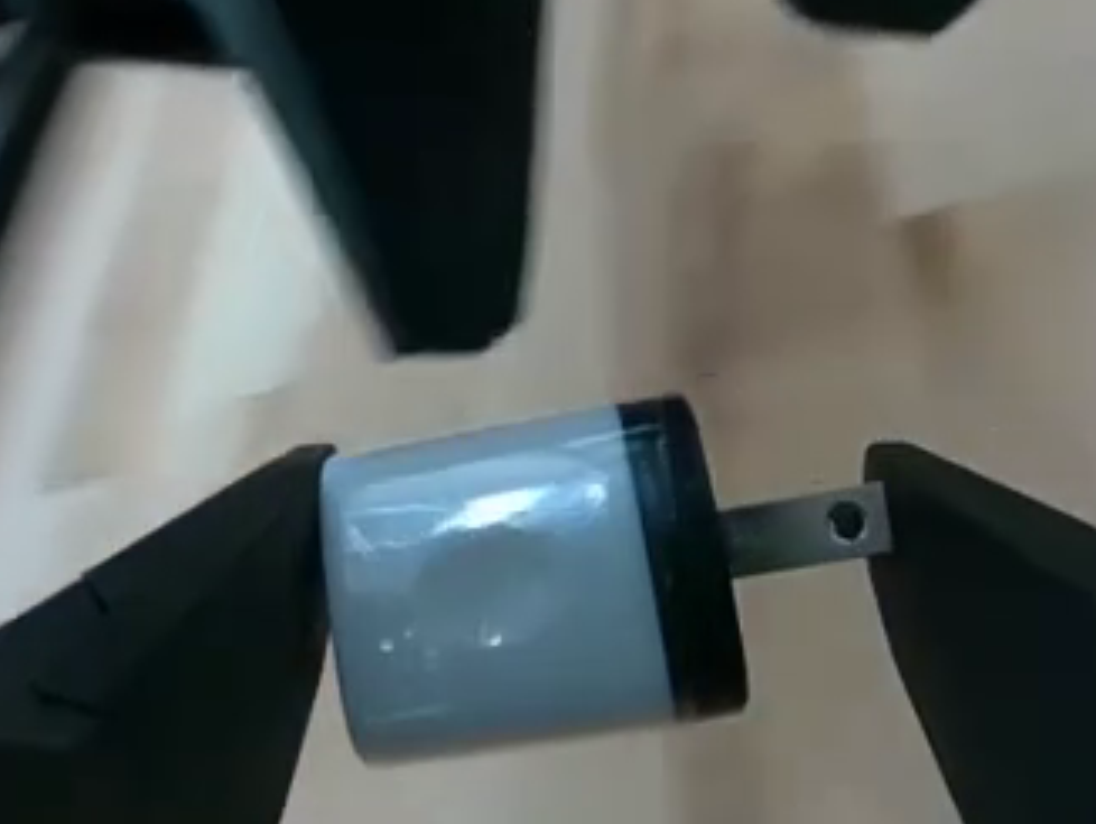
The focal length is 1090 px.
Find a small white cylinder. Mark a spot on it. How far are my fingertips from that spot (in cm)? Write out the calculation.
Where the fingertips would meet: pixel (611, 483), depth ≈ 11.0 cm
Small white cylinder: pixel (502, 583), depth ≈ 9.1 cm
Ahead = object depth − fingertip depth = 9.1 − 11.0 = -1.9 cm
Right of the fingertips ≈ -1.1 cm
Down from the fingertips ≈ 0.5 cm
Straight-line distance = √(ahead² + right² + down²) = √((-1.9)² + (-1.1)² + 0.5²) = 2.3 cm
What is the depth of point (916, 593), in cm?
9.4
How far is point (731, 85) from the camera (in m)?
0.23
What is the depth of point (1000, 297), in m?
0.18
